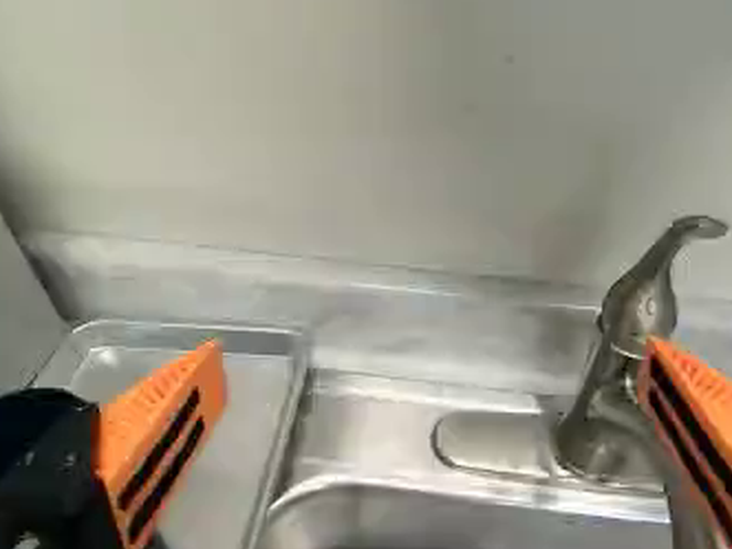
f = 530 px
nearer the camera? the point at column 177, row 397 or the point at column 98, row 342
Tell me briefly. The point at column 177, row 397, I think.
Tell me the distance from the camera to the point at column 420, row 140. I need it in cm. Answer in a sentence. It's roughly 39.5 centimetres from the lens.
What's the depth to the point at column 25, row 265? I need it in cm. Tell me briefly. Estimated at 47.0 centimetres.
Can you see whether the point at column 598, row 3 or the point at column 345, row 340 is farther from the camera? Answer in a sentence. The point at column 345, row 340 is deeper.
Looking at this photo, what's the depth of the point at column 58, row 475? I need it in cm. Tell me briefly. Looks like 12.2 centimetres.
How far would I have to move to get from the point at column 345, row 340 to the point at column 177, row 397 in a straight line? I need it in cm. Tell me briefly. Around 36.9 centimetres, point to point.
